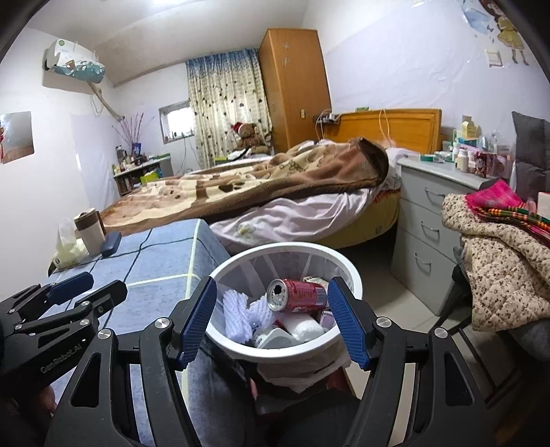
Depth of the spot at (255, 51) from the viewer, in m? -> 2.122m
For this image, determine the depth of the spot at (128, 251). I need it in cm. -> 48.4cm
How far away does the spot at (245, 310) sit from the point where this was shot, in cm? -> 30.2cm
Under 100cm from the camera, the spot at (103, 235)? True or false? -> true
